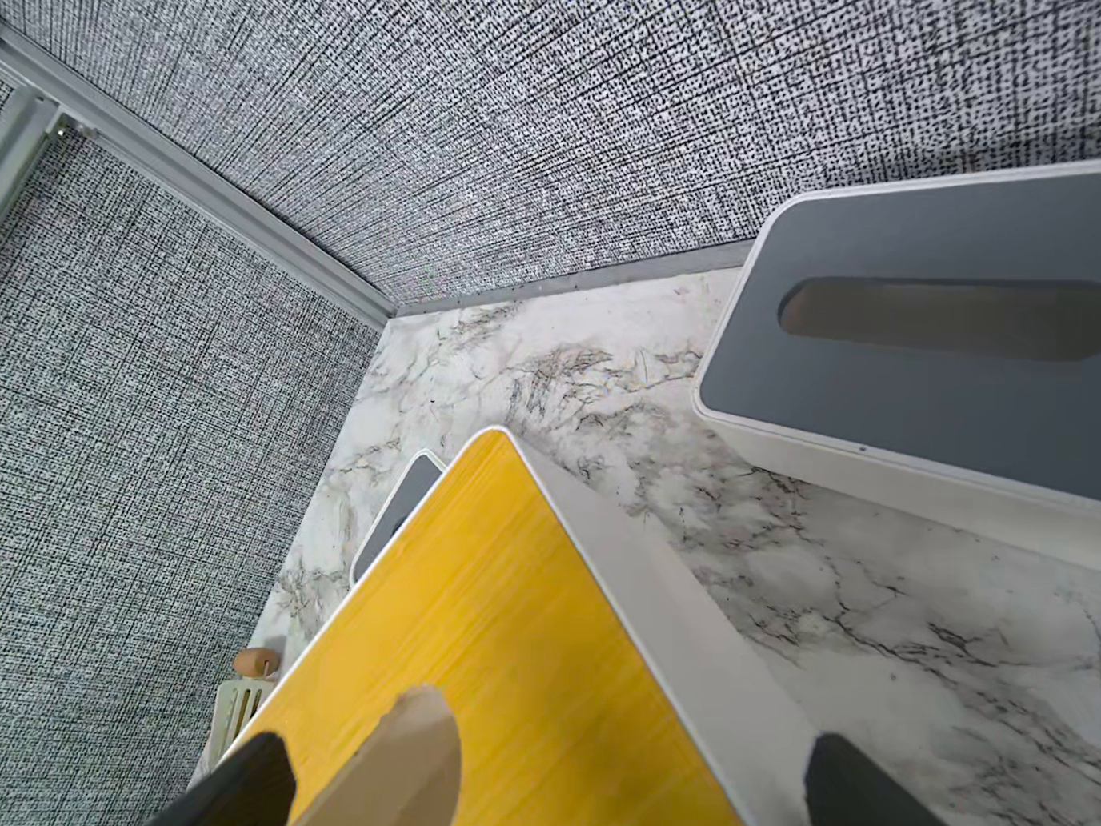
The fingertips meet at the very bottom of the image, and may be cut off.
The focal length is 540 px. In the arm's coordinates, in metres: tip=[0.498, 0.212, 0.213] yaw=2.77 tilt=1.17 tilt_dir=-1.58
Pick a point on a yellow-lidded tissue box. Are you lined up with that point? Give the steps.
Yellow-lidded tissue box: at (532, 667)
Where the gripper would land, going straight down: (596, 778)
Error right in the picture ≈ -0.015 m
Error up in the picture ≈ 0.021 m
Picture right, in the arm's axes = (cos(yaw), sin(yaw)) = (cos(2.77), sin(2.77)) = (-0.932, 0.363)
Picture up, in the arm's axes = (-sin(yaw), cos(yaw)) = (-0.363, -0.932)
Move = error right × picture right + error up × picture up = -0.015 × (-0.932, 0.363) + 0.021 × (-0.363, -0.932) = (0.006, -0.025) m
Target = tip + move = (0.498, 0.212) + (0.006, -0.025) = (0.504, 0.187) m
Length of the move = √(0.006² + (-0.025)²) = 0.026 m
Lined up (within 0.02 m)? 0.026 ≥ 0.02, so no
